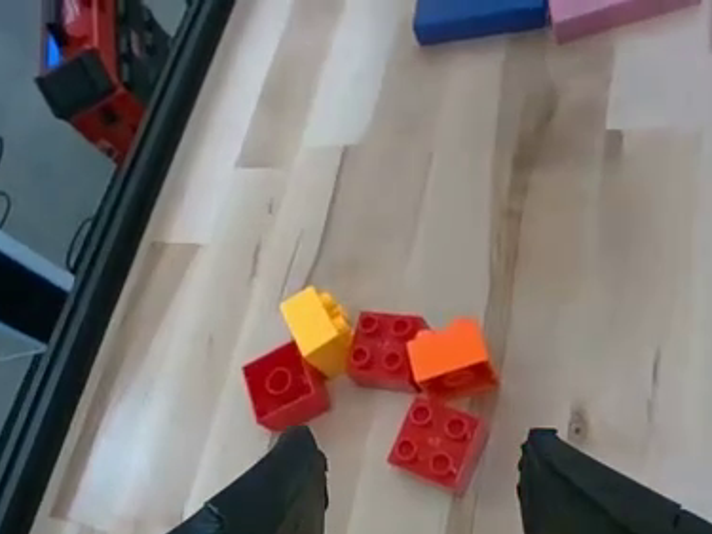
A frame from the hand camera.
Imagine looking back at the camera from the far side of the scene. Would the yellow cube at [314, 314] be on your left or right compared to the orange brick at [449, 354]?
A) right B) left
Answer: A
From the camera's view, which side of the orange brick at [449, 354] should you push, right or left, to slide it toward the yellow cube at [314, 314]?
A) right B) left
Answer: A
